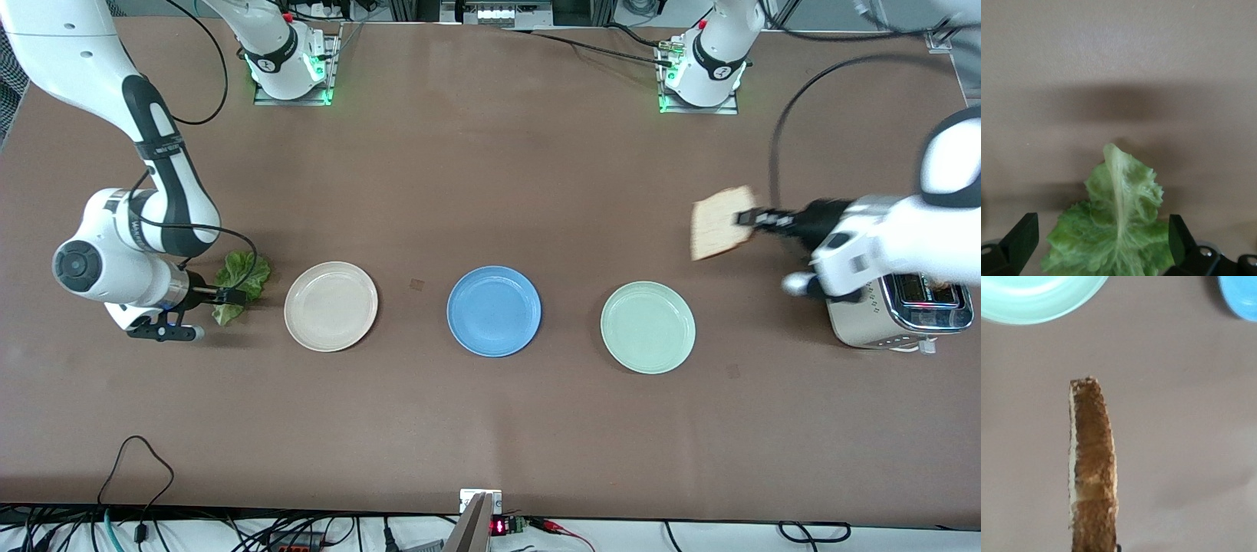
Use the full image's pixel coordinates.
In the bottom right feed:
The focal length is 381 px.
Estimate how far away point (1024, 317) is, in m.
0.39
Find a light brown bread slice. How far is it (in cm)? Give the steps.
Pixel: (1092, 479)
Edges: (1070, 512), (1116, 512)
Size in pixels = 1116 - 1070 = 46 px
True size: about 1.6 cm
Depth = focal length * true size / size in pixels = 381 * 1.6 / 46 = 13.3 cm
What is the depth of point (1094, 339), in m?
0.46
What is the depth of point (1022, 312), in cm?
38.7
